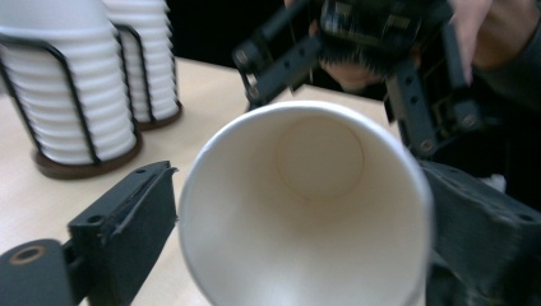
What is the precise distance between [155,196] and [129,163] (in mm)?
239

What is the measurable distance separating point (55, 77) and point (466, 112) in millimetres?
274

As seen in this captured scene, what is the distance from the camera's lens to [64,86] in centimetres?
21.7

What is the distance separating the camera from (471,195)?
0.218ft

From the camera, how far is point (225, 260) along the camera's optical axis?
0.294 feet

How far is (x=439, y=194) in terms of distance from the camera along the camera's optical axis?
75 mm

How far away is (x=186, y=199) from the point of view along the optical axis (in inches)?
3.19

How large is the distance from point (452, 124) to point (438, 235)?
3.02 inches

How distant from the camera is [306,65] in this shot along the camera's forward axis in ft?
0.479

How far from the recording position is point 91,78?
22.8 cm

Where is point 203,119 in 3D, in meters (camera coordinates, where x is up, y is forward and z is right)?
(0.047, 0.392, -0.093)

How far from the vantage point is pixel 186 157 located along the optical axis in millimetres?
310

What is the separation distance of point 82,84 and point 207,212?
0.672ft

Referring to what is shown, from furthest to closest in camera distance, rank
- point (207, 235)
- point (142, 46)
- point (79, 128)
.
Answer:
point (142, 46) → point (79, 128) → point (207, 235)

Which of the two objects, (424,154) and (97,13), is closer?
(424,154)

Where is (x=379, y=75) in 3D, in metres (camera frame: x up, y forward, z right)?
(0.039, 0.140, 0.056)

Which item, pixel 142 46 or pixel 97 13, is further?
pixel 142 46
